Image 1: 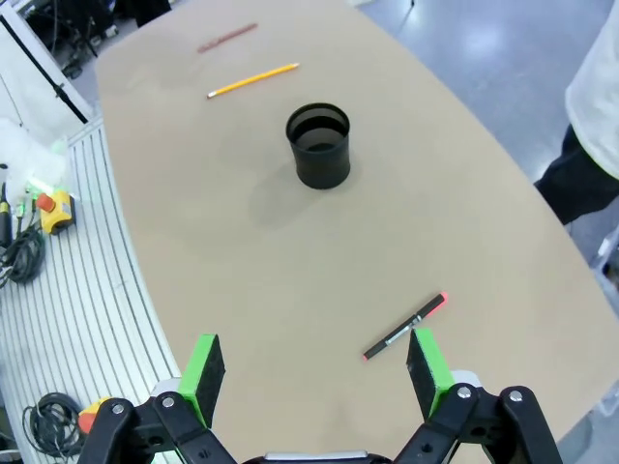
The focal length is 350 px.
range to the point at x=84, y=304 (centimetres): 63.8
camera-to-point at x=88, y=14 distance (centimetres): 202.9
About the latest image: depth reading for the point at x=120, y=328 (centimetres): 61.3
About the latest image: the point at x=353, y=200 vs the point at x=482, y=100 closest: point at x=353, y=200
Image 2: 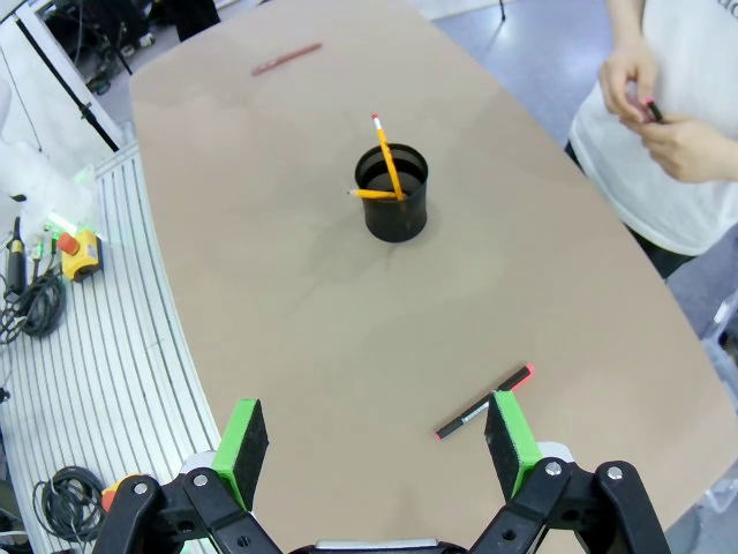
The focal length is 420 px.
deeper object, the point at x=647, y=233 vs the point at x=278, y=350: point at x=647, y=233
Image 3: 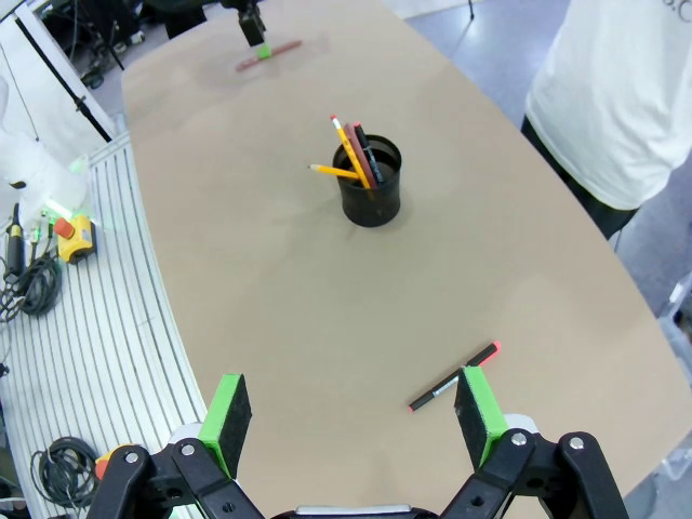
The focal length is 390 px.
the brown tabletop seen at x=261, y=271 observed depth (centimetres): 52.7
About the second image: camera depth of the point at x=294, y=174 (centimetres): 59.0
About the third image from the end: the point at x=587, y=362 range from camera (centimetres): 37.6
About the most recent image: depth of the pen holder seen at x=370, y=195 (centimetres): 45.8
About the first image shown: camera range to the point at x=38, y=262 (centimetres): 67.2
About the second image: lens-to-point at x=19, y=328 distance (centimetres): 68.0
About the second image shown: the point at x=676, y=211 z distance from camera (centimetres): 54.7
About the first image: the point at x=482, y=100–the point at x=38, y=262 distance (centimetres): 208.6
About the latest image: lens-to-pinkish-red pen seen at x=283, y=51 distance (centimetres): 69.7
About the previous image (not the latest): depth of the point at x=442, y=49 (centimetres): 66.5
